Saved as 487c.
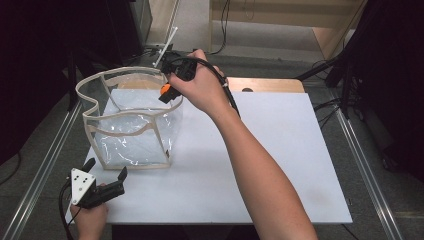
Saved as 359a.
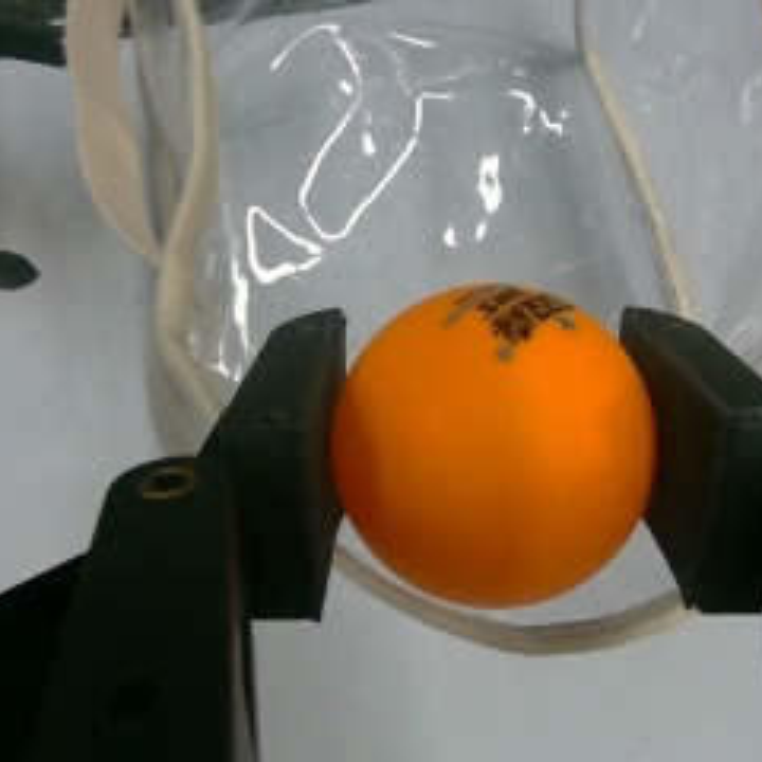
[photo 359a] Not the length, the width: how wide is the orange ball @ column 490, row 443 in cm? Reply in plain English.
Maybe 4.2 centimetres.

